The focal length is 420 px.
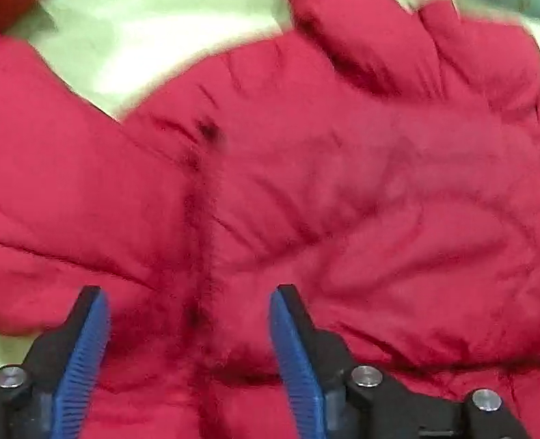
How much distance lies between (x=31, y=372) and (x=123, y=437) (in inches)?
3.23

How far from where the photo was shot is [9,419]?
59mm

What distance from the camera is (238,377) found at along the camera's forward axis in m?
0.154

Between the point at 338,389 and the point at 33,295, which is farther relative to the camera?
the point at 33,295

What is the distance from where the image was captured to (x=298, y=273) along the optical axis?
0.165 meters

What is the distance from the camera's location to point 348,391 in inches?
3.06

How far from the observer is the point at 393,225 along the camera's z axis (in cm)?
17.7

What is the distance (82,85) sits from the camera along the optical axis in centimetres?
26.0

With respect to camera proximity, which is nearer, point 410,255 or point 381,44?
point 410,255

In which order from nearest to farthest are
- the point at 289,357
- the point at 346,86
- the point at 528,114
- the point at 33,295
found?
the point at 289,357 → the point at 33,295 → the point at 346,86 → the point at 528,114

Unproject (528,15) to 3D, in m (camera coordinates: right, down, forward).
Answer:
(0.331, -0.233, 0.404)

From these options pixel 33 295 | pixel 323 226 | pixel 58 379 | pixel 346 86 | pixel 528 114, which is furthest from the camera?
pixel 528 114

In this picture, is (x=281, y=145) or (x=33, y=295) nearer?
(x=33, y=295)

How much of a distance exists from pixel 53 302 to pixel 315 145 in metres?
0.123

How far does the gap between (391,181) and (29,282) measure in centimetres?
15.3

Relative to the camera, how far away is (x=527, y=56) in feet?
1.044

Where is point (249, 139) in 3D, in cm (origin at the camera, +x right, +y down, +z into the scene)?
(-0.8, -3.4, 17.7)

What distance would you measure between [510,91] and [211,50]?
251 mm

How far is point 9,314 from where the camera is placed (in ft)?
0.438

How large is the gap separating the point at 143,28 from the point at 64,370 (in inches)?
11.36

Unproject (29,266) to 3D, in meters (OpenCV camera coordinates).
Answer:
(-0.087, 0.019, 0.136)

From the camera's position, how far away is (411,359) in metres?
0.169

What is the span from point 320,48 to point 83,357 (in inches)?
10.42
